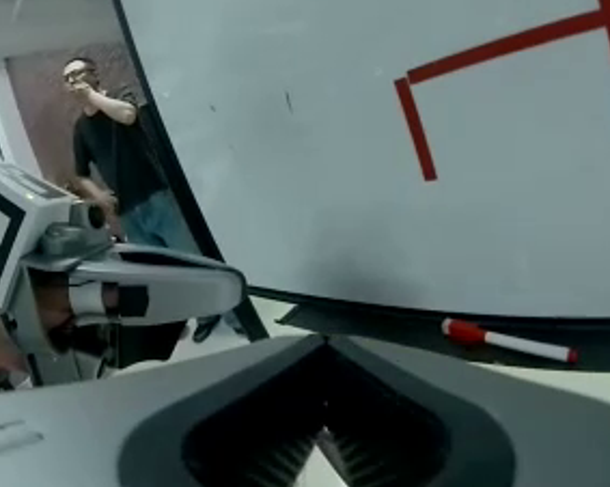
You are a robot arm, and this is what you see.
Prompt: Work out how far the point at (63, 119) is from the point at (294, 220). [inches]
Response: approx. 182.9 in

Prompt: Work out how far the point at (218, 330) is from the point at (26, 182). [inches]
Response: approx. 85.0 in

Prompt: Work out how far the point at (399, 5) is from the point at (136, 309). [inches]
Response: approx. 10.1 in

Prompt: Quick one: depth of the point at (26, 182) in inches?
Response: approx. 7.6 in

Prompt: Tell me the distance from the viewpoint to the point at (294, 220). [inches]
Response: approx. 14.2 in

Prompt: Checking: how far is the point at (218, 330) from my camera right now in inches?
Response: approx. 87.4 in

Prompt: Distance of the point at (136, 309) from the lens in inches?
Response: approx. 7.4 in

